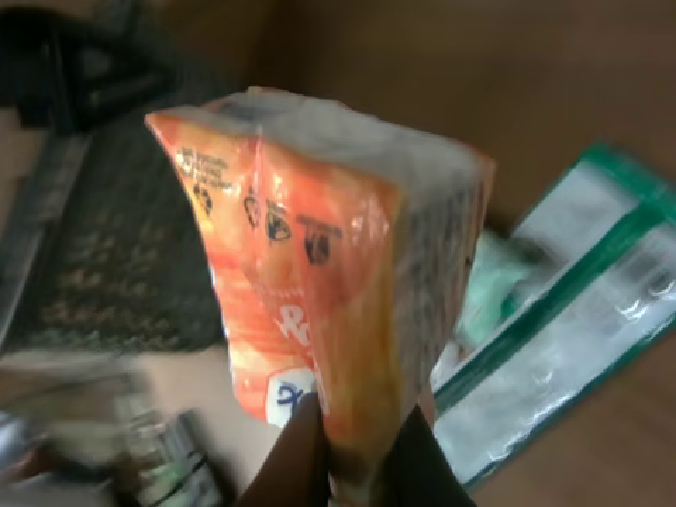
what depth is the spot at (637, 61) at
The spot at (637, 61) has a depth from the camera of 35.9 centimeters.
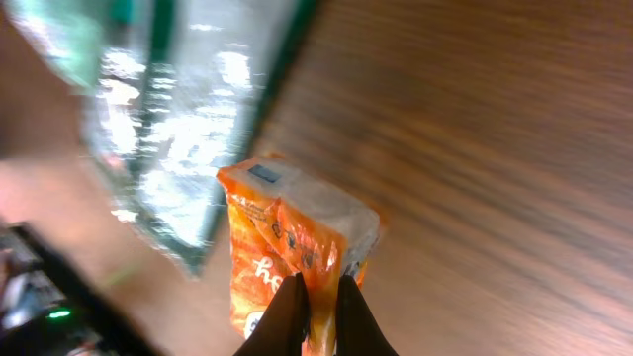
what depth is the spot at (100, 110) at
The spot at (100, 110) has a depth from the camera of 20.7 centimeters.
